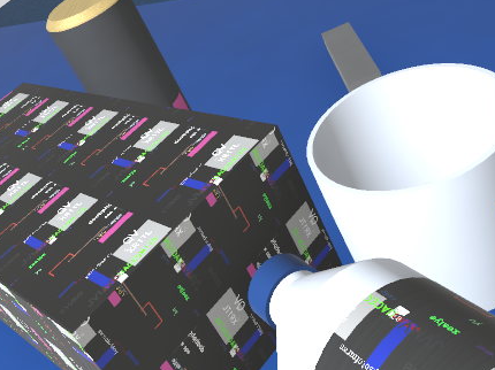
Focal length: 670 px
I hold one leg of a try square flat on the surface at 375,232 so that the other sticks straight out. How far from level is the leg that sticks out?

~1°

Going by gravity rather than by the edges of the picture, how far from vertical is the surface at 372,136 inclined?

~0°

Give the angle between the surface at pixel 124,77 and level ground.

~90°

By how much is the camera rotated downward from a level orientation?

~34°

